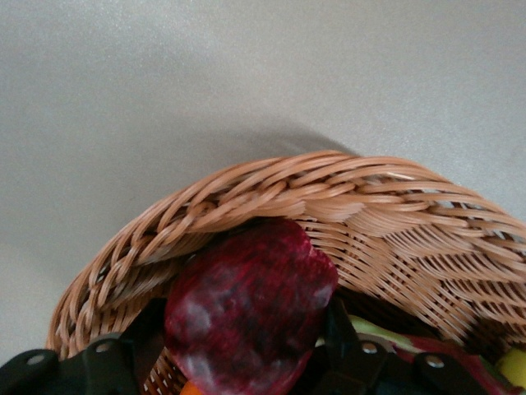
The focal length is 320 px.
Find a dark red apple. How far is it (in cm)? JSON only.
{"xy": [246, 313], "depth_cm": 12.2}
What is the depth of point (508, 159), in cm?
16.9
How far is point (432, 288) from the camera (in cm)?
17.2
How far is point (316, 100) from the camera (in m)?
0.165
